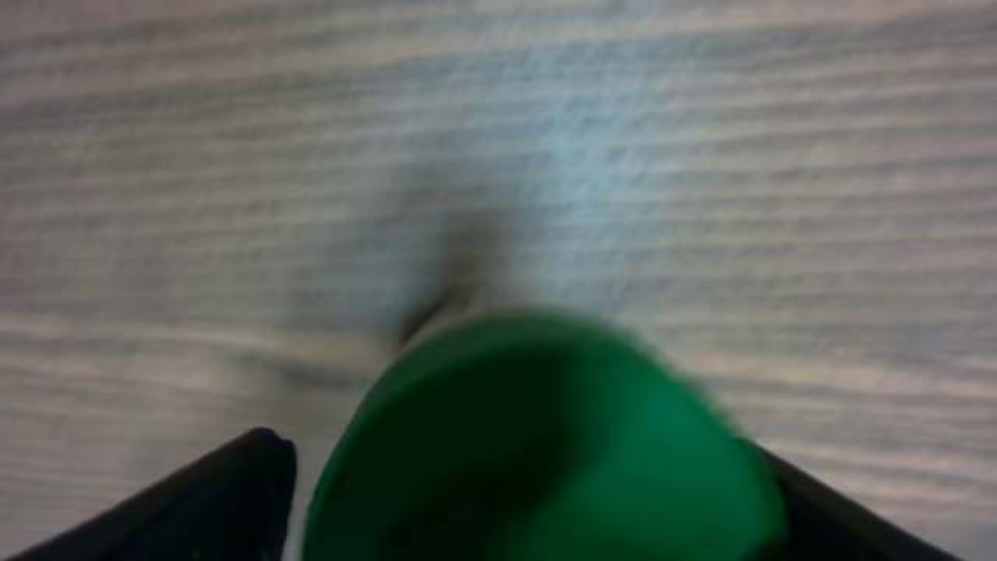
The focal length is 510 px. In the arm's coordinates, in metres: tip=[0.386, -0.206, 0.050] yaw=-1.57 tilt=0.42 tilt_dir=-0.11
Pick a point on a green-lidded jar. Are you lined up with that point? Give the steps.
Green-lidded jar: at (535, 449)
Where the gripper would land: (495, 460)
Gap right in the image ~ 0.004 m
Gap up in the image ~ 0.013 m
Image right, in the arm's axes = (cos(yaw), sin(yaw)) = (cos(-1.57), sin(-1.57)) = (0.001, -1.000)
Image up, in the arm's axes = (-sin(yaw), cos(yaw)) = (1.000, 0.001)
Move = gap right * image right + gap up * image up = 0.004 * (0.001, -1.000) + 0.013 * (1.000, 0.001) = (0.013, -0.004) m
Target = tip + move = (0.386, -0.206) + (0.013, -0.004) = (0.399, -0.210) m
Distance to move = sqrt(0.013**2 + (-0.004)**2) = 0.014 m
Lined up (within 0.02 m)? 0.014 < 0.02, so yes
